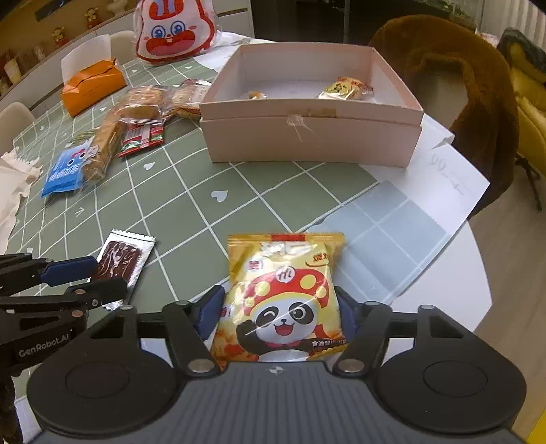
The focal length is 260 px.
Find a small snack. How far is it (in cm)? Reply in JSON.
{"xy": [279, 313], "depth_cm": 10.8}
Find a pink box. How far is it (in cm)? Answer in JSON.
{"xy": [289, 125], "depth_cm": 20.5}
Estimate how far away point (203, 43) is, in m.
0.459
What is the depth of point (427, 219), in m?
0.194
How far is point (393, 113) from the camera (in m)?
0.182
